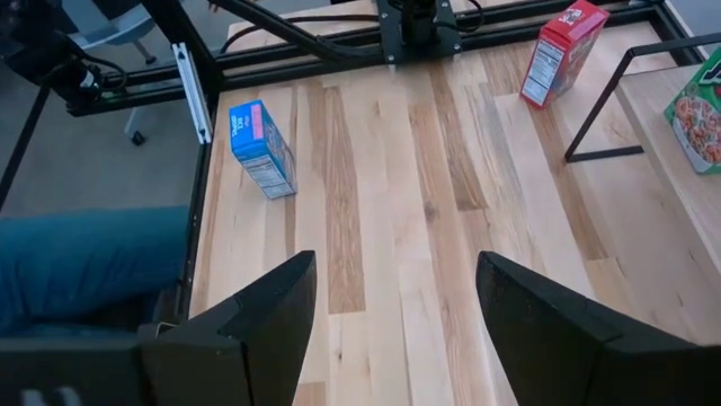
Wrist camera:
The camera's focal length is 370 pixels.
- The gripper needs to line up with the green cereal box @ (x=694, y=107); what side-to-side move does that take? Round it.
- right: 27 centimetres
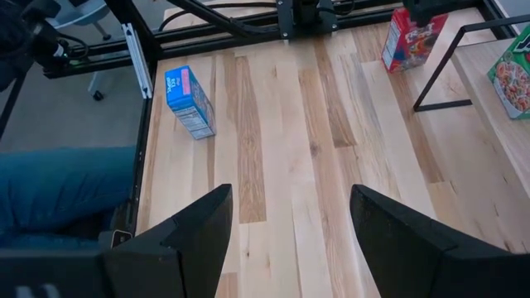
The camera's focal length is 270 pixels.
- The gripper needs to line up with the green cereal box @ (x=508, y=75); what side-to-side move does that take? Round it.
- right: 26 centimetres
